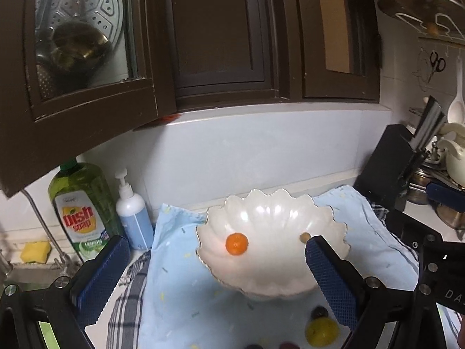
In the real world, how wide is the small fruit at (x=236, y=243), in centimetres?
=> I'd say 4.3 centimetres.
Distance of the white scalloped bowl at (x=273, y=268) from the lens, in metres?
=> Maybe 0.361 metres.
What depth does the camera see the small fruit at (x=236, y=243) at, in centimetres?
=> Somewhere near 39.0 centimetres.
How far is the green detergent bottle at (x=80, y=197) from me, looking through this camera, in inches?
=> Approximately 11.7 inches.
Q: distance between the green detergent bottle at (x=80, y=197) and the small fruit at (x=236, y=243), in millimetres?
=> Around 289 millimetres.
